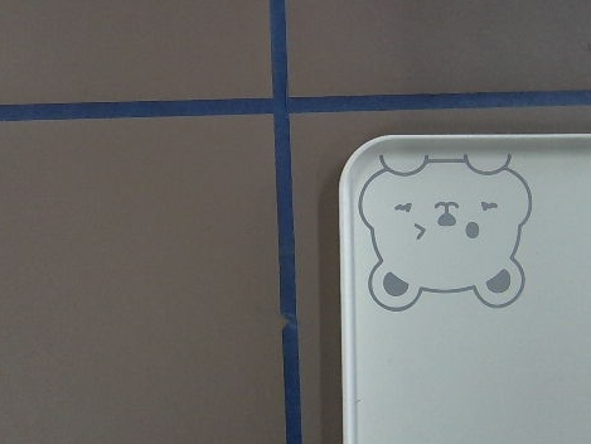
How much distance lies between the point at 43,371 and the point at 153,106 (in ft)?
0.579

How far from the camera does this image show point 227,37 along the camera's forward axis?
363 millimetres

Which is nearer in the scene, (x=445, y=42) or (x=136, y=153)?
(x=136, y=153)

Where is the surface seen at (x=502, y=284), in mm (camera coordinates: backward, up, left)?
(-389, -40, -132)

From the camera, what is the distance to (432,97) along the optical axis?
38.2 centimetres

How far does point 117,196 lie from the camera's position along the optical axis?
1.168ft

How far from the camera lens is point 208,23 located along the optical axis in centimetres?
36.1

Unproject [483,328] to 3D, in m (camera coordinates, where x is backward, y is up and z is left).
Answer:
(-0.387, -0.068, -0.120)

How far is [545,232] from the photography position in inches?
15.44

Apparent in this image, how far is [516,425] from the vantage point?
39.2cm

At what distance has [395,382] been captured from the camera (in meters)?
0.380

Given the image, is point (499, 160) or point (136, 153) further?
point (499, 160)

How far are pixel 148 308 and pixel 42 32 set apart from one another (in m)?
0.182

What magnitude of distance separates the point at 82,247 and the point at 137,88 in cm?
10.4

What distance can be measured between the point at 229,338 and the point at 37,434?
0.131 metres

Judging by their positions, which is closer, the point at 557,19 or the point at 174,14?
the point at 174,14

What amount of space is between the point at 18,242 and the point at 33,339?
60mm

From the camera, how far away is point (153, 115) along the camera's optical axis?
1.176 feet

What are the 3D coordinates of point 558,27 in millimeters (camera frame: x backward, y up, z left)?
(-392, 127, -172)

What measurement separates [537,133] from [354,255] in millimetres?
144

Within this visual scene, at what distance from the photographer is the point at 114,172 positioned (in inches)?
14.00
